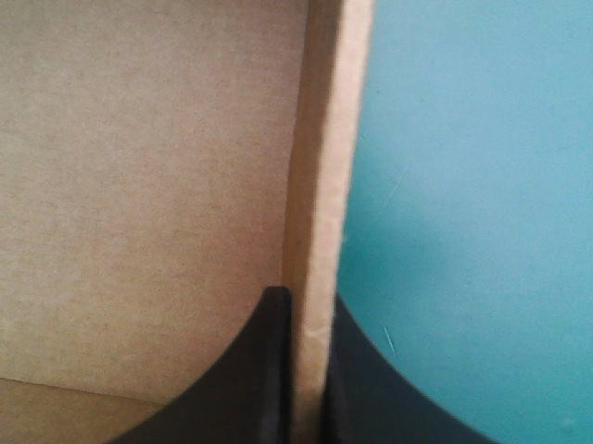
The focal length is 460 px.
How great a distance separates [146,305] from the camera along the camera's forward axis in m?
0.18

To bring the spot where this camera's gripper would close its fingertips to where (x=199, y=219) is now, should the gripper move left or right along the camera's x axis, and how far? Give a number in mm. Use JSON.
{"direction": "left", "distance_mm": 39}

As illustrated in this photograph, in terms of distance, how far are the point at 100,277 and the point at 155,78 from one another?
8.1 cm

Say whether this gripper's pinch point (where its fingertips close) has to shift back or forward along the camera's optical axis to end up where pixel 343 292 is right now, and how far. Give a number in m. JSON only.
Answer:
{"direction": "forward", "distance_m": 0.052}

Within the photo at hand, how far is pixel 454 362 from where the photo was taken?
17.3cm

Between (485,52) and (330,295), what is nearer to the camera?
(330,295)

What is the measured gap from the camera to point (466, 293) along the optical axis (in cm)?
17.0

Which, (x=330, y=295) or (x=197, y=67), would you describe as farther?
(x=197, y=67)

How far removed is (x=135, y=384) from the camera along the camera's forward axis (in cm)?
18.4

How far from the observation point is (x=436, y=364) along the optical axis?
0.570 ft

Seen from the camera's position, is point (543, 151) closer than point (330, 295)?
No

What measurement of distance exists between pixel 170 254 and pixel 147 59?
0.247ft

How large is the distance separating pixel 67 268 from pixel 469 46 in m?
0.17

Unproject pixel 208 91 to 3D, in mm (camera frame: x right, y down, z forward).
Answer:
(-33, -42, 174)

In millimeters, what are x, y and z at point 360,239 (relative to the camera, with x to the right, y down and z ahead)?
(24, 14, 171)

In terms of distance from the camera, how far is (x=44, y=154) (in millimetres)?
181

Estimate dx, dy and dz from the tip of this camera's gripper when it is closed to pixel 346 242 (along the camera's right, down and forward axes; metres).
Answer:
(0.018, -0.016, 0.049)

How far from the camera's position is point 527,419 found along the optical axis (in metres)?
0.17

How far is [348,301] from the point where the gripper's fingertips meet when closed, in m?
0.06

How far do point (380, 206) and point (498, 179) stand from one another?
1.67 inches

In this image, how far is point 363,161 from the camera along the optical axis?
0.17 m

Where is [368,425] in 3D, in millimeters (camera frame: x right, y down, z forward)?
(10, 31, 64)

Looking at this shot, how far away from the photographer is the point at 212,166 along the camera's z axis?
0.579 feet

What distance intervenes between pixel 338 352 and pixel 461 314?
0.331 ft

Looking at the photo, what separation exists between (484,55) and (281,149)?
7.9 centimetres
